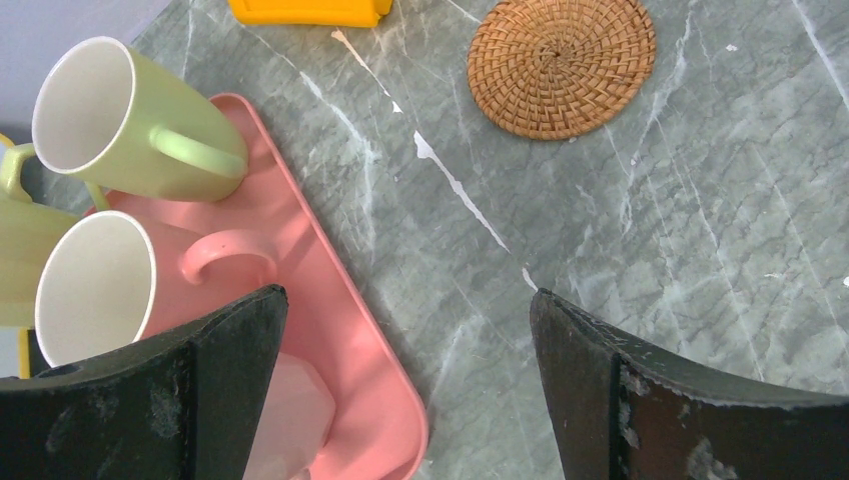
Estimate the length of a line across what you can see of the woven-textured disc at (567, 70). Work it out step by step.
True size: about 10.5 cm
Edge pixels: (468, 70), (651, 70)
Apparent size = 651 - 468 = 183 px
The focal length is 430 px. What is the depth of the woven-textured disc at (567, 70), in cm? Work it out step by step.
Depth = focal length * true size / apparent size = 430 * 10.5 / 183 = 24.7 cm
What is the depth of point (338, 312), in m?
0.274
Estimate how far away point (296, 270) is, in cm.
29.0
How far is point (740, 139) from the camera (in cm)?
22.1
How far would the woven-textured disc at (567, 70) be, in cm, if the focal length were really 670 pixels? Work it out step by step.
Depth = focal length * true size / apparent size = 670 * 10.5 / 183 = 38.4 cm
